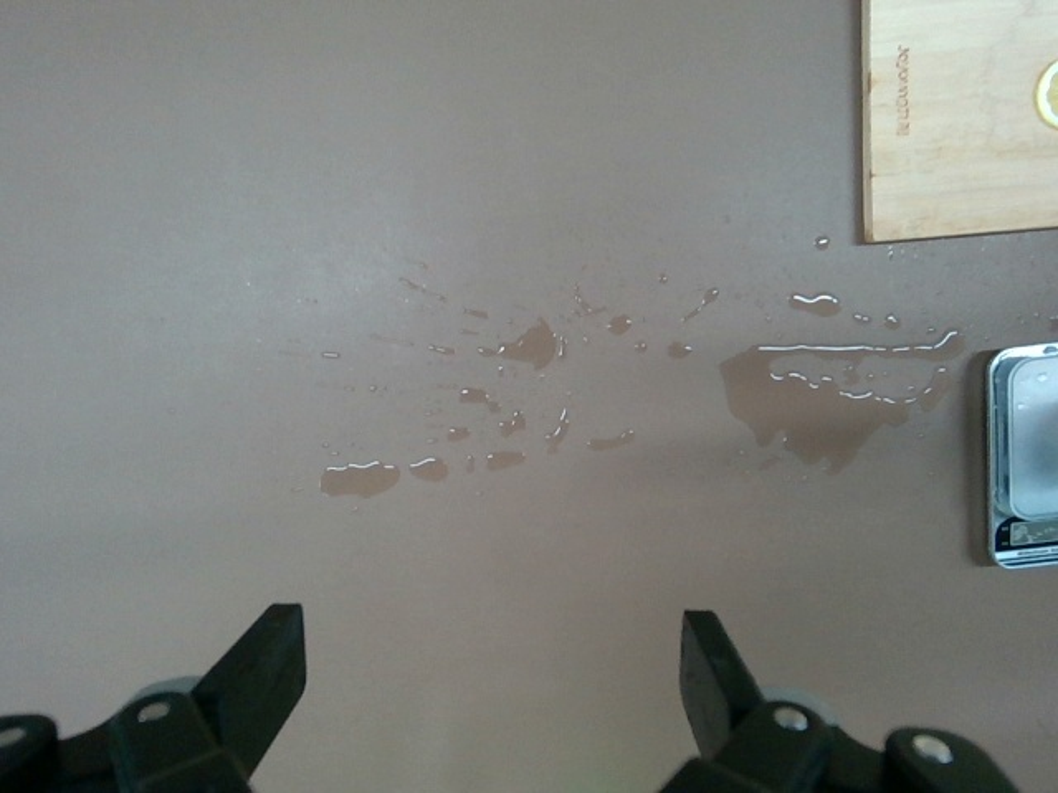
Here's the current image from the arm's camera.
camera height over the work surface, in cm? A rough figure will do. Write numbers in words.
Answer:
fifty-seven centimetres
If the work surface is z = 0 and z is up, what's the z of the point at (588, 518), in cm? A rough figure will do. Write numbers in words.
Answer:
zero centimetres
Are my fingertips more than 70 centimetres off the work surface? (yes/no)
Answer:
no
